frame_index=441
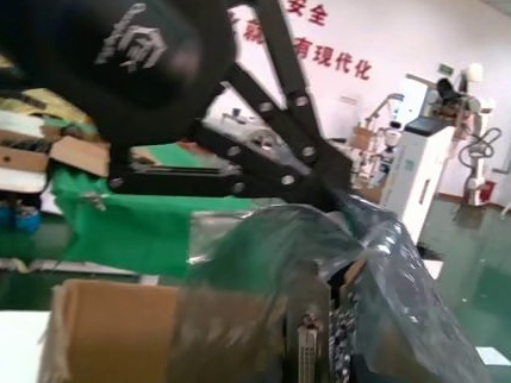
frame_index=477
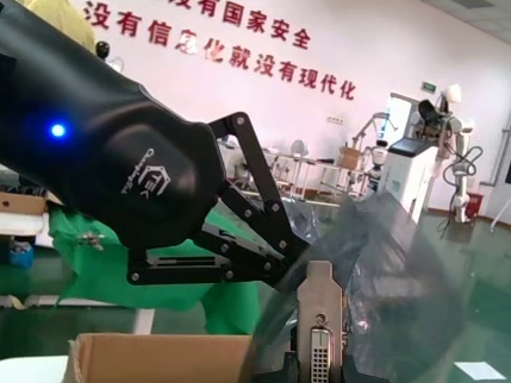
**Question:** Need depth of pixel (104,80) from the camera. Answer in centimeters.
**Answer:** 24.2 cm

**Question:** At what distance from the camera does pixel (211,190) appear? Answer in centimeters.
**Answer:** 26.0 cm

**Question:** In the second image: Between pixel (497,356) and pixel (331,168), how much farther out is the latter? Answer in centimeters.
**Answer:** 409.5 cm

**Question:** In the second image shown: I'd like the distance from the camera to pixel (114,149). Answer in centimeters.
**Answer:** 23.8 cm

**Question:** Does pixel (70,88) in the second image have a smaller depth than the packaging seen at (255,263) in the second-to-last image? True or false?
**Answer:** False

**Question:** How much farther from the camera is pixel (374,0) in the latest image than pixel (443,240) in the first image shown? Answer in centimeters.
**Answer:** 237.0 cm

